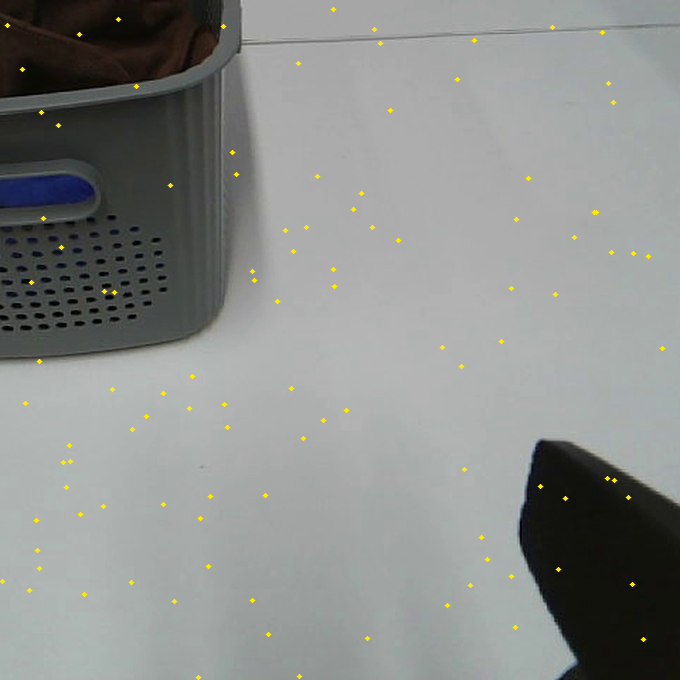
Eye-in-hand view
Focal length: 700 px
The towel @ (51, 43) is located 382 mm from the end effector's fingertips.
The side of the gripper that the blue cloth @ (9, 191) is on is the left.
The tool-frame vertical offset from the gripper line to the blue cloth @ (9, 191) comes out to 5 mm up.
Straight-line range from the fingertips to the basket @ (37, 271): 277 mm.
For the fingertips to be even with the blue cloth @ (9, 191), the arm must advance 236 mm.
